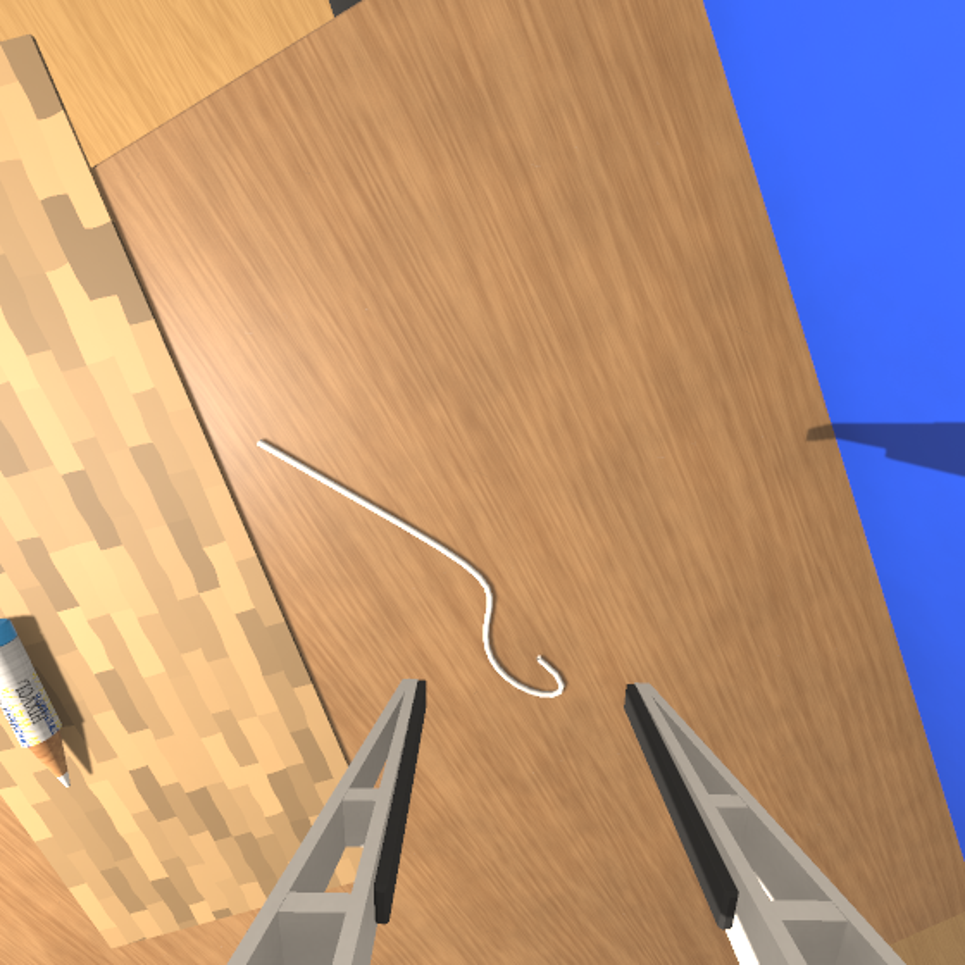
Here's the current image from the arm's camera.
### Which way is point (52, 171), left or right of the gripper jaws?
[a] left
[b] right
[a]

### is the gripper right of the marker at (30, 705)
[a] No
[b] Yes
[b]

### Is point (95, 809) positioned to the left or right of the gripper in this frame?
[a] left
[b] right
[a]

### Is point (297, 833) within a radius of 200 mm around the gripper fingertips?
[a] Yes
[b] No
[b]

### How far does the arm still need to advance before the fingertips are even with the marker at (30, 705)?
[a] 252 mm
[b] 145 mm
[b]

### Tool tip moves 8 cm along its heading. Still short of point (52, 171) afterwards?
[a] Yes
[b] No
[a]

